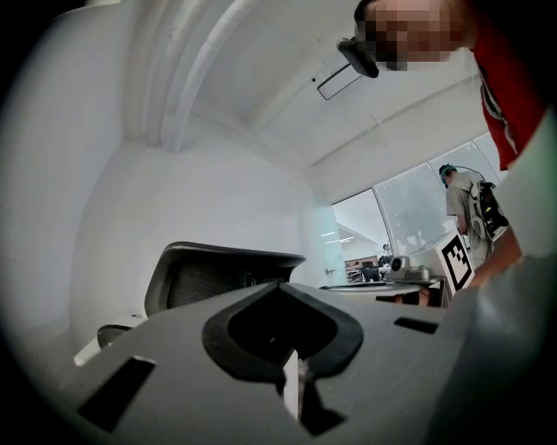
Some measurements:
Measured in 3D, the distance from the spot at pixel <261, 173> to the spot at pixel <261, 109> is 1.17 meters.
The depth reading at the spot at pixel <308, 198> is 2.28 meters.
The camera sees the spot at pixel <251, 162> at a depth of 1.72 meters.
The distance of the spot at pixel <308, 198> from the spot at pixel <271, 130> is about 1.47 meters.
